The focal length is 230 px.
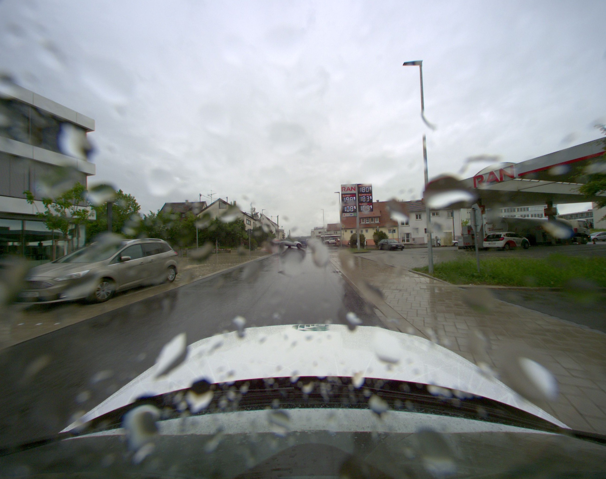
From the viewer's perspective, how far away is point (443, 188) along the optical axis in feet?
62.3

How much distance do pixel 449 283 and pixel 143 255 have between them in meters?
9.81

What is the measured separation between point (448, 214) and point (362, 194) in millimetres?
29749

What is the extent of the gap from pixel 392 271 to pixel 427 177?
13.2 ft

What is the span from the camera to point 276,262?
30.7 m

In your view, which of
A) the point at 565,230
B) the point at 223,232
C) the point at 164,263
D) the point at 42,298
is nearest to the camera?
the point at 42,298

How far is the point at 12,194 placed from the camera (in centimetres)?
1662

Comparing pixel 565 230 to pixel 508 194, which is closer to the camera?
pixel 508 194

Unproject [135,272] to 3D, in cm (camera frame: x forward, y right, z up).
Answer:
(702, -533, -106)

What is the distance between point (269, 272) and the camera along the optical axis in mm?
11164

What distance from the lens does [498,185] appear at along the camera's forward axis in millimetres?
17184

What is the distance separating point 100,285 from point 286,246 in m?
26.0

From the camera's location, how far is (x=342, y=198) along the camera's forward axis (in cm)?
2521

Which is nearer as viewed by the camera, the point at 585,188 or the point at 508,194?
the point at 585,188

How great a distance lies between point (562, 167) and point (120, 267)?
20.6m

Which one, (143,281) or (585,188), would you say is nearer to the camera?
(143,281)

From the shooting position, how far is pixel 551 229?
78.8 ft

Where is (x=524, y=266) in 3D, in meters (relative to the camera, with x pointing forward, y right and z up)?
(6.96, 6.67, -0.87)

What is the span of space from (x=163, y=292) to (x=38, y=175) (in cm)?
2112

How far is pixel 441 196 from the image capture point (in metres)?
19.2

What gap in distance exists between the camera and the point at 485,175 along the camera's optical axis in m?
15.8

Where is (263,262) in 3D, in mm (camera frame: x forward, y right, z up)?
(44678, -8658, -4681)

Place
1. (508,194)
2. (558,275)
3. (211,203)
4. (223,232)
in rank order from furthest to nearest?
(211,203), (223,232), (508,194), (558,275)
